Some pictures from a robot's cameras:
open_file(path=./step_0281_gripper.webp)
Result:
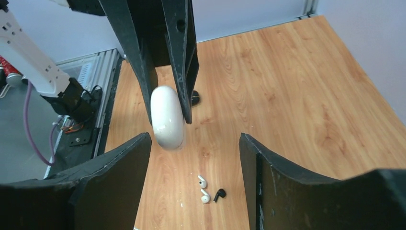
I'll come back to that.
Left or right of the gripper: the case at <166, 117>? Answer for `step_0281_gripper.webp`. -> left
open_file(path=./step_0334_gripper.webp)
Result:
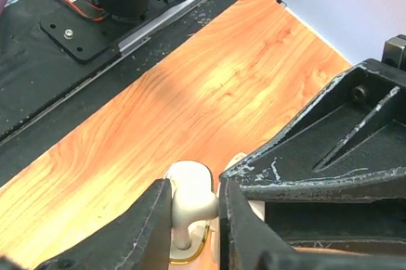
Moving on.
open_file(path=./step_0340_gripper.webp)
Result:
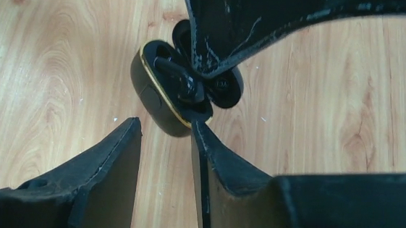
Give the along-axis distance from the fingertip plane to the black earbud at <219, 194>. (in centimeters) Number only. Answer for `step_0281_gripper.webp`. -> 6
